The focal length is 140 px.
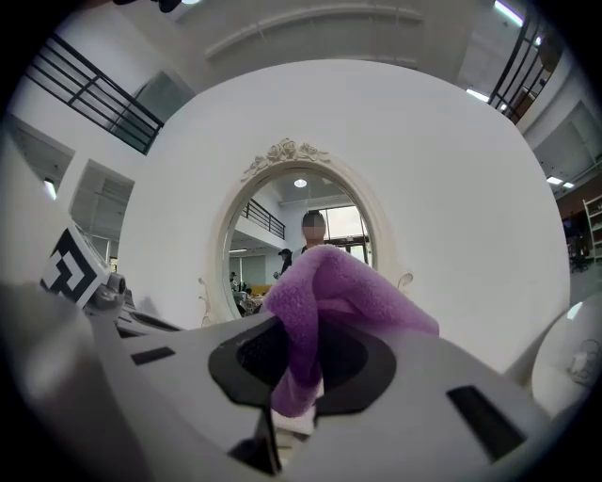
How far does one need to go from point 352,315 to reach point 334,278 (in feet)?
0.095

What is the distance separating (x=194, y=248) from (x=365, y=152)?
0.662m

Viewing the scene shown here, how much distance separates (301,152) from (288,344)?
0.465m

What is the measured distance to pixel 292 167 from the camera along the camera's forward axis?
1.436 feet

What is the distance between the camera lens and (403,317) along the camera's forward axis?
0.069 metres

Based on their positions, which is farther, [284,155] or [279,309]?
[284,155]

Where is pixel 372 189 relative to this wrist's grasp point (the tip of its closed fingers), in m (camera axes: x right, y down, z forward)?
(0.186, -0.180, 0.227)

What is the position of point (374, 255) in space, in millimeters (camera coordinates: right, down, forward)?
(160, 37, 299)

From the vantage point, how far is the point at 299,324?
0.085 m

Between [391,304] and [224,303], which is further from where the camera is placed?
[224,303]

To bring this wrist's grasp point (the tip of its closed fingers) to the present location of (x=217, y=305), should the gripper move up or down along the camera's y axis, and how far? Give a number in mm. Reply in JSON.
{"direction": "down", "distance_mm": 146}

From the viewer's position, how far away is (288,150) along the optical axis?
40.6 cm

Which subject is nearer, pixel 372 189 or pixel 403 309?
pixel 403 309

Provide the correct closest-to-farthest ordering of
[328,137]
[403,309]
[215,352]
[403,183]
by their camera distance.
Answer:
[215,352] → [403,309] → [403,183] → [328,137]

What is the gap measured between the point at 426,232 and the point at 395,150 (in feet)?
0.872

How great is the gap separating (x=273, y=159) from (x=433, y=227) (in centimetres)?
50.2

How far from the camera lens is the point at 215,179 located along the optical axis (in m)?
0.490

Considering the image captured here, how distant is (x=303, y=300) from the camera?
0.284ft

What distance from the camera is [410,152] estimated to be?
336 mm

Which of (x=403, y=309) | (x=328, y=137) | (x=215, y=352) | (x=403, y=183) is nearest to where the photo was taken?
(x=215, y=352)

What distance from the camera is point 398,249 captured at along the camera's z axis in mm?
287

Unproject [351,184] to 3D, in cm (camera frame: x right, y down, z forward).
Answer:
(12.5, -14.1, 34.8)

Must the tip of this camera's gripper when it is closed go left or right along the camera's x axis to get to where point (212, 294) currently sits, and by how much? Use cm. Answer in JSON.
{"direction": "left", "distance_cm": 27.5}

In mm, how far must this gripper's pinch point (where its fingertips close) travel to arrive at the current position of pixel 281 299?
26

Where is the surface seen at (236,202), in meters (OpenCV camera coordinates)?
(-0.228, -0.124, 0.452)

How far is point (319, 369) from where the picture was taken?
88 millimetres

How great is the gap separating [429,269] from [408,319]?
0.984 ft
